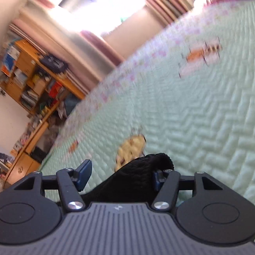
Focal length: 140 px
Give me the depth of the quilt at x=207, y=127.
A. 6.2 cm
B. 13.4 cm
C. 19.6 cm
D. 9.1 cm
C. 19.6 cm
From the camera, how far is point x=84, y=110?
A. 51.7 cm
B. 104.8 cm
B. 104.8 cm
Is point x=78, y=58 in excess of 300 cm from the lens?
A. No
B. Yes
A. No
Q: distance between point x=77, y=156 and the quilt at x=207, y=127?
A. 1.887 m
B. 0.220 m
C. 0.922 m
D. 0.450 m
D. 0.450 m
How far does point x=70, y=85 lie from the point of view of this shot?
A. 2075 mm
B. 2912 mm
A. 2075 mm
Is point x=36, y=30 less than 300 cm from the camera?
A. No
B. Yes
B. Yes
